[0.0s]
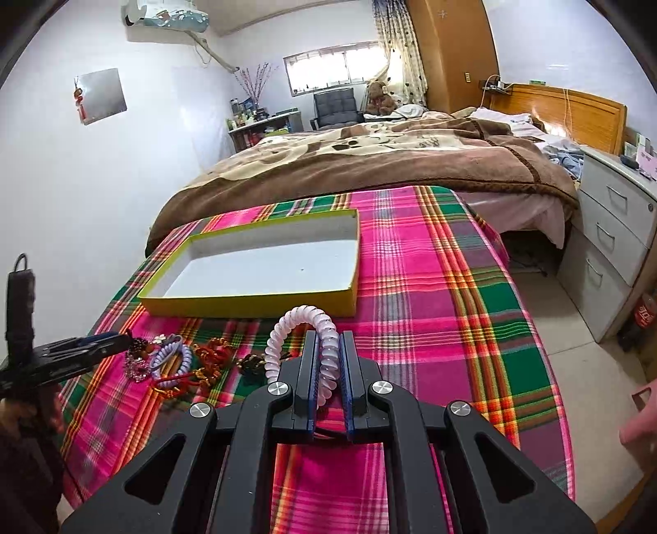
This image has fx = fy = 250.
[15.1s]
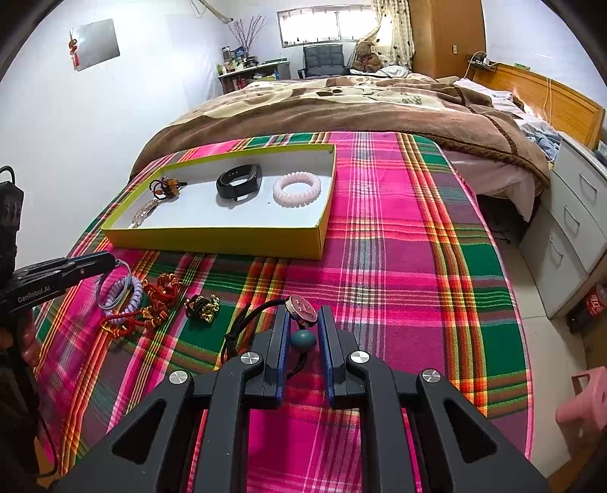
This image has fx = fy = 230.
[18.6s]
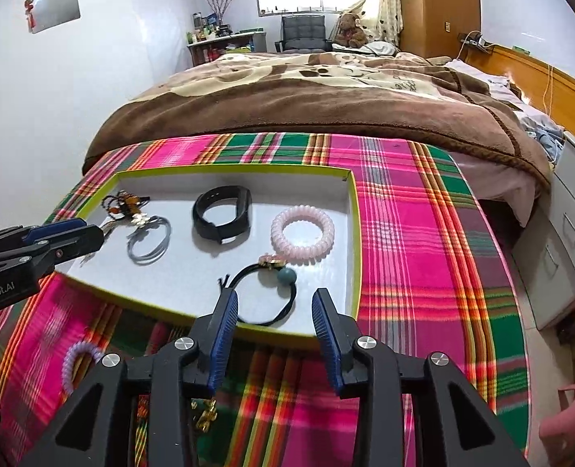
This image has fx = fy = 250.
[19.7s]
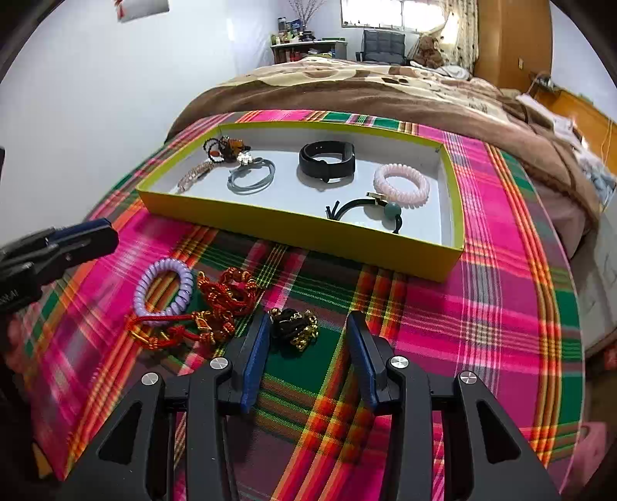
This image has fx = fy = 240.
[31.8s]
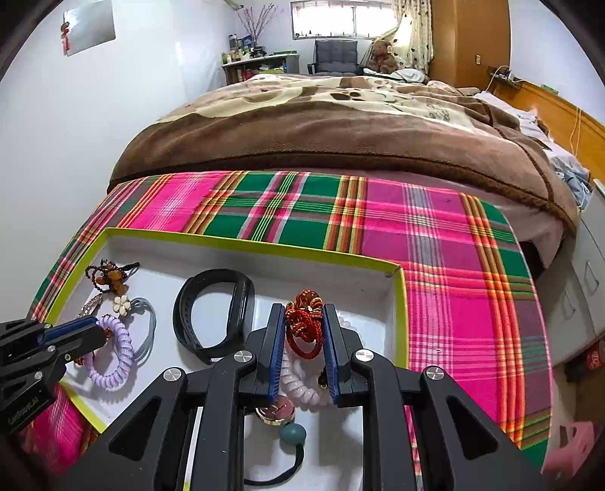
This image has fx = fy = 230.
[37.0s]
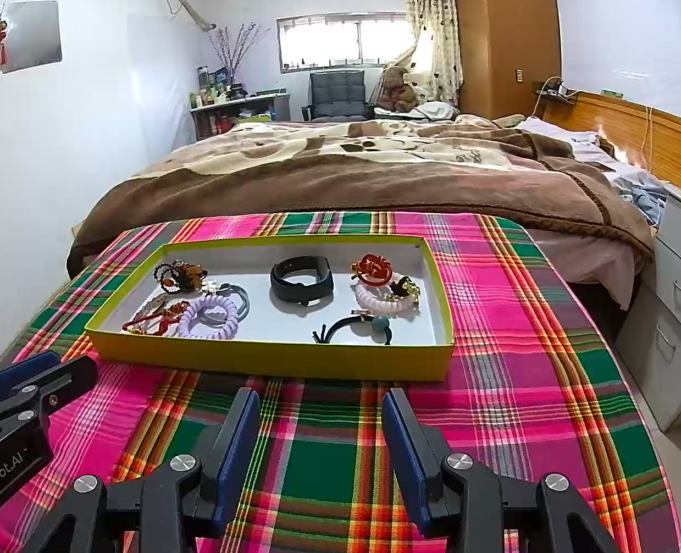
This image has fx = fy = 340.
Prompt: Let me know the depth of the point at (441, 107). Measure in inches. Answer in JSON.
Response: {"value_in": 95.7}

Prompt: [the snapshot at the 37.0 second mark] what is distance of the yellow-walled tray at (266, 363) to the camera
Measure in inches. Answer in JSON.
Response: {"value_in": 8.3}

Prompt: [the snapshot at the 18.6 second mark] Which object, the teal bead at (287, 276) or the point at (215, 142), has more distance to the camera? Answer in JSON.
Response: {"value": "point at (215, 142)"}

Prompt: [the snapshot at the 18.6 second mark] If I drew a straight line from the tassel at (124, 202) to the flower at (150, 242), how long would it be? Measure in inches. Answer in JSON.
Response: {"value_in": 2.6}

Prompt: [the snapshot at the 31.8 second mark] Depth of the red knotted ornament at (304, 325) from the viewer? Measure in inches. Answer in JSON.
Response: {"value_in": 4.5}

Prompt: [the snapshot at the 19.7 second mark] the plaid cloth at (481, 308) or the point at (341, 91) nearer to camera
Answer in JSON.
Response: {"value": "plaid cloth at (481, 308)"}

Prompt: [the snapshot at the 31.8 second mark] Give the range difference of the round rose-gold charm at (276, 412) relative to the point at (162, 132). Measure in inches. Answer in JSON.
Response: {"value_in": -19.2}

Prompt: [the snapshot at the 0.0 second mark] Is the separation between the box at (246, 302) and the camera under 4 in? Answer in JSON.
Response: {"value": false}

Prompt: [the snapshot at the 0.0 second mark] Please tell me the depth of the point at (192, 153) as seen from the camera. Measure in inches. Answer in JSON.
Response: {"value_in": 72.2}

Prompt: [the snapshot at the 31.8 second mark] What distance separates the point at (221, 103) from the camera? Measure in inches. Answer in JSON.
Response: {"value_in": 26.7}

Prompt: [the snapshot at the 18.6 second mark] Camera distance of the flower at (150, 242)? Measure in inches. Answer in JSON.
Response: {"value_in": 8.4}

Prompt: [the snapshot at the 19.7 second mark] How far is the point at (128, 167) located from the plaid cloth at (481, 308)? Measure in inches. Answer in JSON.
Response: {"value_in": 64.7}

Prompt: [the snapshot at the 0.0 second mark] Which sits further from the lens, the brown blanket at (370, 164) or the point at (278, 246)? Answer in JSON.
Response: {"value": "brown blanket at (370, 164)"}

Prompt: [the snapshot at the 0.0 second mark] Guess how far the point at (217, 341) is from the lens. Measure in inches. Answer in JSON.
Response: {"value_in": 8.3}

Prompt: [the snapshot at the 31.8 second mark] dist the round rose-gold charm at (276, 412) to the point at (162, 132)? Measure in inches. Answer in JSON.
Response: {"value_in": 32.0}

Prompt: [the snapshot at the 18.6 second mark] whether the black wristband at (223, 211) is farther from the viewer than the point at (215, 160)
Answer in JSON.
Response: {"value": false}

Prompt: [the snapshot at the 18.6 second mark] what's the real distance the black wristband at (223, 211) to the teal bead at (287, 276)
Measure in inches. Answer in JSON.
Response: {"value_in": 4.0}

